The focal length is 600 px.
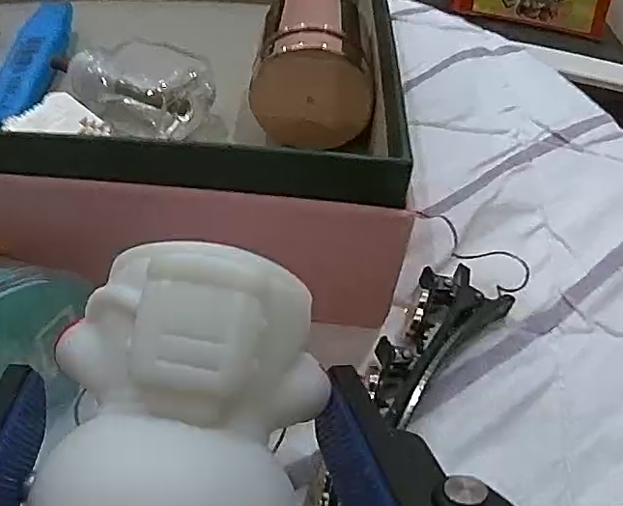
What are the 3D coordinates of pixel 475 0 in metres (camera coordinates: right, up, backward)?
(0.334, 0.468, -1.042)

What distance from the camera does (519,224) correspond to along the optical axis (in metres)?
0.211

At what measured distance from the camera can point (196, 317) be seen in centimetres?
9.2

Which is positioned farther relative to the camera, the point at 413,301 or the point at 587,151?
the point at 587,151

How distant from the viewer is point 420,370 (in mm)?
157

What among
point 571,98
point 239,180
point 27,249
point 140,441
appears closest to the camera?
point 140,441

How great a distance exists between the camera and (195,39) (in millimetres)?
285

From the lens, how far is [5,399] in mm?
91

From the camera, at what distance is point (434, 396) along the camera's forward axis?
16.2cm

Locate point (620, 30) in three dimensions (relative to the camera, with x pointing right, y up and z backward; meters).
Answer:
(0.781, 0.512, -1.243)

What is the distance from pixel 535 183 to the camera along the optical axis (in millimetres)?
227

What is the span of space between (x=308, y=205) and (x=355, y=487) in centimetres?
7.3

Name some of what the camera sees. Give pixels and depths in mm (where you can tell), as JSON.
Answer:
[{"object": "glass bottle", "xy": [145, 90]}, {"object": "white figurine", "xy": [178, 419], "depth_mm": 90}, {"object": "copper canister", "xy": [314, 71], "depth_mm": 200}]

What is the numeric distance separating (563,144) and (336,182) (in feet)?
0.503

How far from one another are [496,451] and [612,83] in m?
1.013

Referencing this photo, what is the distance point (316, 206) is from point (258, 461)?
2.78 inches

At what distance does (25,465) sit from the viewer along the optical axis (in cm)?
9.3

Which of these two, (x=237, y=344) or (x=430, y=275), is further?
(x=430, y=275)
